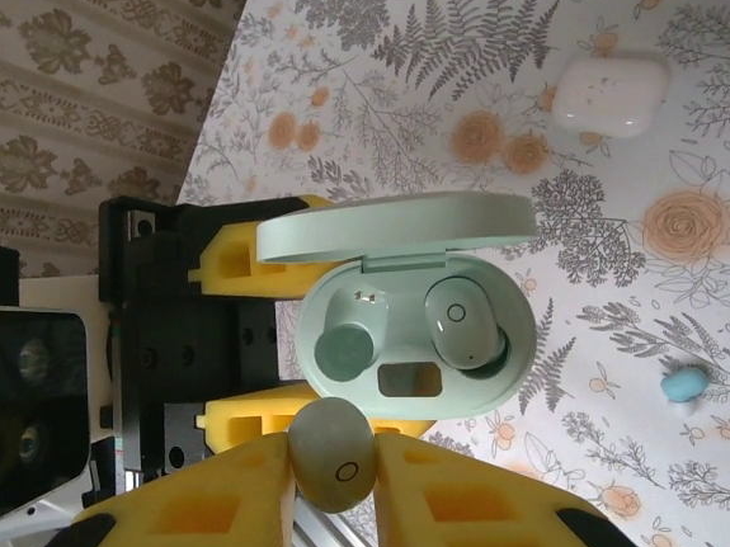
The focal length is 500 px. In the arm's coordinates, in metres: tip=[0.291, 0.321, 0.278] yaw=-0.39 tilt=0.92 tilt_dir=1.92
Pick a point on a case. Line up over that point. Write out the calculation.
Case: at (398, 245)
Where the gripper would land: (429, 434)
Offset right in the picture ≈ 0.017 m (measured parallel to the ground, though from here the point appears left of the landing spot)
Offset up in the picture ≈ 0.038 m
Picture right, in the arm's axes = (cos(yaw), sin(yaw)) = (cos(-0.39), sin(-0.39)) = (0.925, -0.380)
Picture up, in the arm's axes = (-sin(yaw), cos(yaw)) = (0.380, 0.925)
Move = offset right × picture right + offset up × picture up = 0.017 × (0.925, -0.380) + 0.038 × (0.380, 0.925) = (0.030, 0.029) m
Target = tip + move = (0.291, 0.321) + (0.030, 0.029) = (0.321, 0.350) m
Length of the move = √(0.030² + 0.029²) = 0.042 m
Lined up before the move (within 0.02 m)? 0.042 ≥ 0.02, so no
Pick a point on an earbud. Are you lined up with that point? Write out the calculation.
Earbud: at (466, 334)
Where the gripper would land: (429, 434)
Offset right in the picture ≈ 0.013 m
Offset up in the picture ≈ 0.024 m
Picture right, in the arm's axes = (cos(yaw), sin(yaw)) = (cos(-0.39), sin(-0.39)) = (0.925, -0.380)
Picture up, in the arm's axes = (-sin(yaw), cos(yaw)) = (0.380, 0.925)
Move = offset right × picture right + offset up × picture up = 0.013 × (0.925, -0.380) + 0.024 × (0.380, 0.925) = (0.021, 0.017) m
Target = tip + move = (0.291, 0.321) + (0.021, 0.017) = (0.312, 0.338) m
Length of the move = √(0.021² + 0.017²) = 0.027 m
Lined up (within 0.02 m)? 0.027 ≥ 0.02, so no
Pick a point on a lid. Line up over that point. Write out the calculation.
Lid: at (423, 224)
Where the gripper would land: (429, 434)
Offset right in the picture ≈ 0.021 m
Offset up in the picture ≈ 0.041 m
Picture right, in the arm's axes = (cos(yaw), sin(yaw)) = (cos(-0.39), sin(-0.39)) = (0.925, -0.380)
Picture up, in the arm's axes = (-sin(yaw), cos(yaw)) = (0.380, 0.925)
Move = offset right × picture right + offset up × picture up = 0.021 × (0.925, -0.380) + 0.041 × (0.380, 0.925) = (0.035, 0.030) m
Target = tip + move = (0.291, 0.321) + (0.035, 0.030) = (0.326, 0.351) m
Length of the move = √(0.035² + 0.030²) = 0.046 m
Lined up before the move (within 0.02 m)? 0.046 ≥ 0.02, so no
